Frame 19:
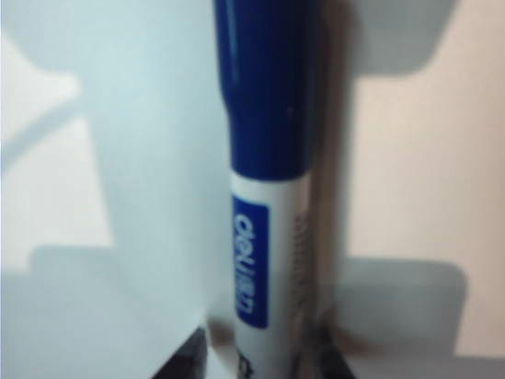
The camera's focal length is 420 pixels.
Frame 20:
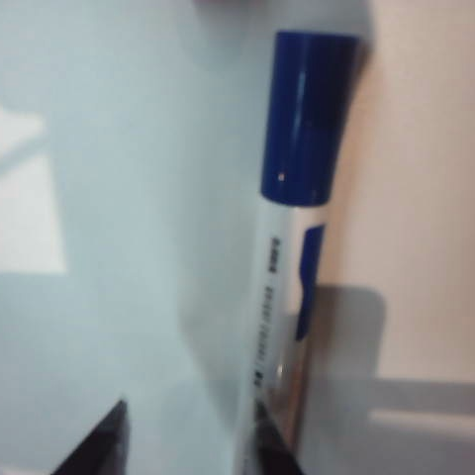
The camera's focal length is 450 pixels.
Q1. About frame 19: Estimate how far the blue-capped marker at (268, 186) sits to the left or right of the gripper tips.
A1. 3 mm right, approximately.

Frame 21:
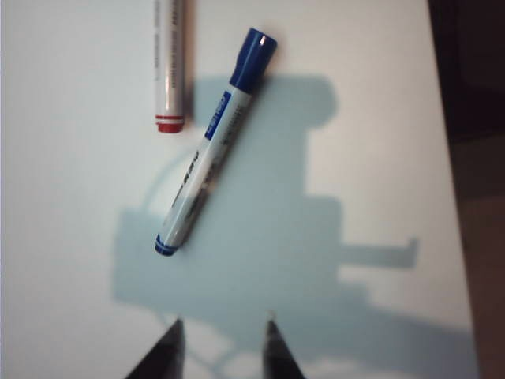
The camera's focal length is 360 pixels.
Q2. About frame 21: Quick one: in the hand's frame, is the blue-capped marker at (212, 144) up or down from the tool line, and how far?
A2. Estimate: 3 mm up.

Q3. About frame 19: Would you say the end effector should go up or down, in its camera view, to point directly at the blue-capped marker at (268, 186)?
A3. Move the hand up.

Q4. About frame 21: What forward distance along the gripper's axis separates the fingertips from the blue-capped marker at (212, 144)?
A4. Close to 127 mm.

